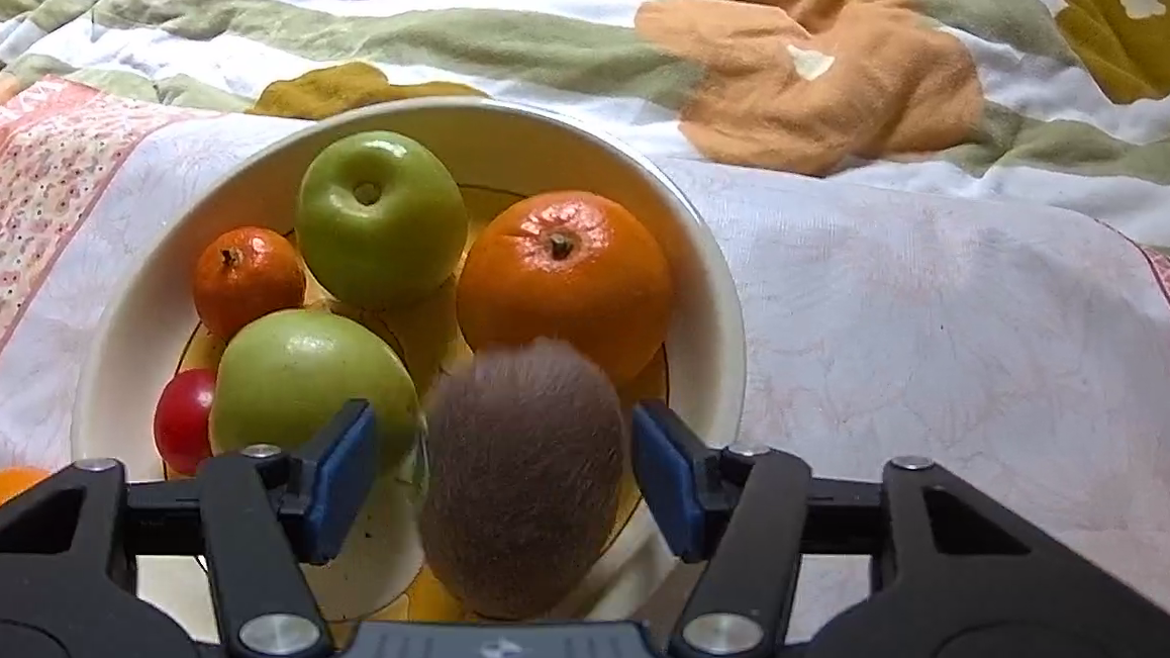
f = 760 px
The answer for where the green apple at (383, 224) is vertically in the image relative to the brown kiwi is up.
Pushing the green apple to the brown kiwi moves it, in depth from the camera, closer
